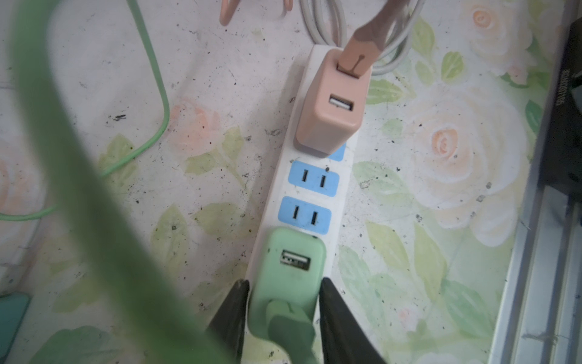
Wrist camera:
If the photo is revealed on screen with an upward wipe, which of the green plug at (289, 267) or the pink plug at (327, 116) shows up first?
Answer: The green plug.
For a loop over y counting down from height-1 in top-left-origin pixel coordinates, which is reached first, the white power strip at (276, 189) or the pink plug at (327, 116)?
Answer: The white power strip.
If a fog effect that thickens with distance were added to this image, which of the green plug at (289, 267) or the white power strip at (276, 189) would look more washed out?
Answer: The white power strip.
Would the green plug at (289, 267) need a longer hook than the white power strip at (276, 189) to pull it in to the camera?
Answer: No.
